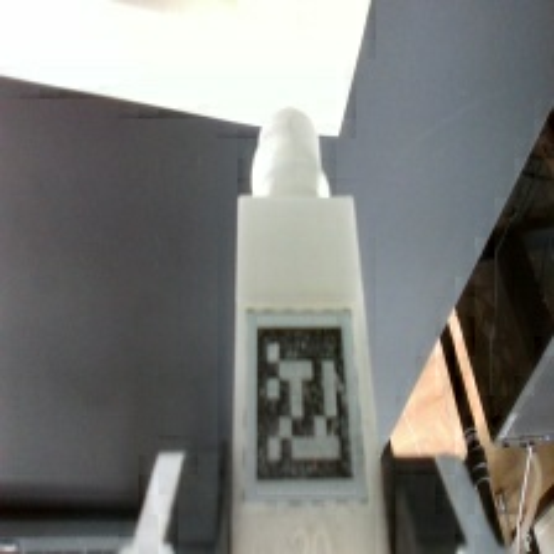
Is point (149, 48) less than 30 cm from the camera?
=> Yes.
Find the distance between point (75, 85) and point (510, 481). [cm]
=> ~194.7 cm.
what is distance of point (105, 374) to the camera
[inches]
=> ~12.6 in.
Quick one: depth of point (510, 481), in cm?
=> ~169.5 cm.
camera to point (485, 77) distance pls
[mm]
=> ~233 mm.
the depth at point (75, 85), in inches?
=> ~7.1 in.
